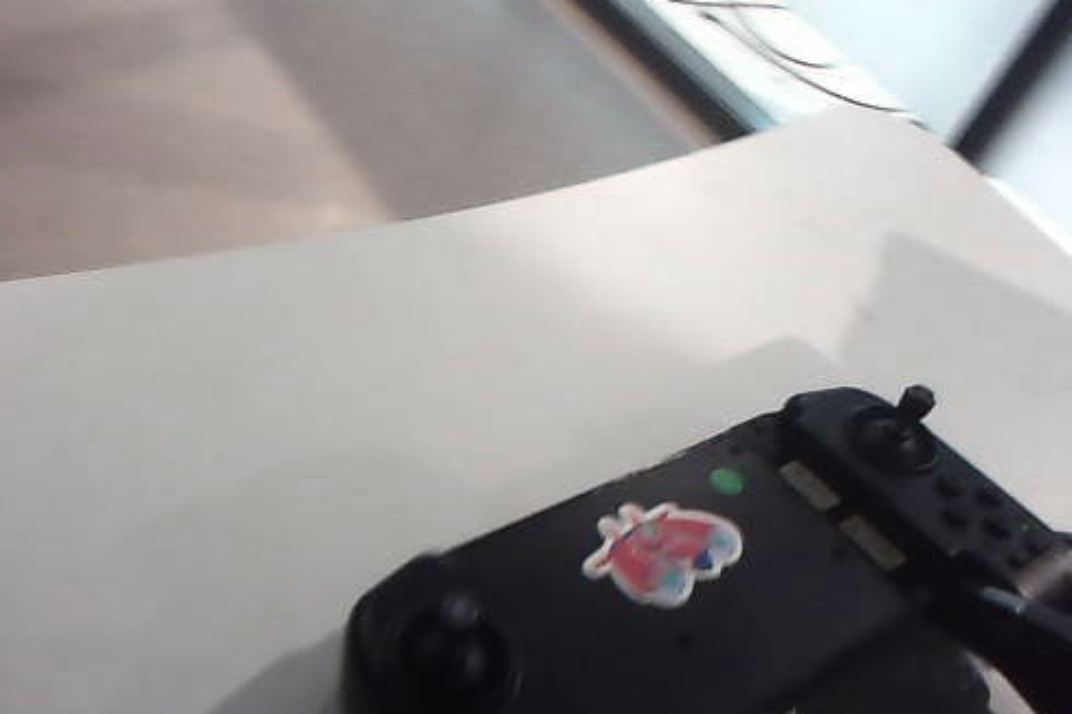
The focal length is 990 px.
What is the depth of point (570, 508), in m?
0.290
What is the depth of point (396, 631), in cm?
23.6
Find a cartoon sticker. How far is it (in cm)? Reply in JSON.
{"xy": [662, 550], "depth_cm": 28.8}
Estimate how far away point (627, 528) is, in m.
0.291
